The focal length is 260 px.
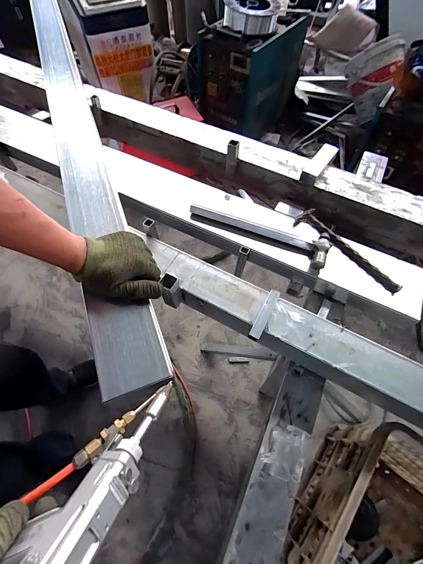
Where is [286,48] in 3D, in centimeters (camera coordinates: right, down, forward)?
(40.3, -126.2, 142.2)

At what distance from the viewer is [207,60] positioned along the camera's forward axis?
1.46 meters

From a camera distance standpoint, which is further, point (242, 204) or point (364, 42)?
point (364, 42)

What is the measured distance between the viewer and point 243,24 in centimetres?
132.2

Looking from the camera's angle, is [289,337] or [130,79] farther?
[130,79]

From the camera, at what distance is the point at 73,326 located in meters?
1.26

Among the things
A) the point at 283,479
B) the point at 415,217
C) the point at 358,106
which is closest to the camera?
the point at 283,479

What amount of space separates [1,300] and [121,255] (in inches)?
51.22

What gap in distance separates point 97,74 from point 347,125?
5.377 ft

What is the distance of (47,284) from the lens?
1369 millimetres

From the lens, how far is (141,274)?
43.1 cm

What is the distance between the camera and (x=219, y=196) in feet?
2.40

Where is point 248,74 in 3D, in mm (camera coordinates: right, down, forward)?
(189, -1071, 1357)

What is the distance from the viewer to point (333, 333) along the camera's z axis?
1.580ft

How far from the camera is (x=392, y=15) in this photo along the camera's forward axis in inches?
67.68

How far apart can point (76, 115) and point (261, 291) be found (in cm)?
83.4

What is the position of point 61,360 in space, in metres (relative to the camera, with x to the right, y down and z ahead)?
(-0.666, 0.347, 1.167)

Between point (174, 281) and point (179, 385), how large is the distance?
734 mm

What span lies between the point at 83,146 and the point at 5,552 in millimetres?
905

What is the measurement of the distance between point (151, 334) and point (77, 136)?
76.1cm

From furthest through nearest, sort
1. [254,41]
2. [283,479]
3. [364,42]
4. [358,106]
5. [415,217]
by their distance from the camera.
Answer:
[364,42], [358,106], [254,41], [415,217], [283,479]

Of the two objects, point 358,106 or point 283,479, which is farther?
point 358,106

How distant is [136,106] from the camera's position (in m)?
0.84
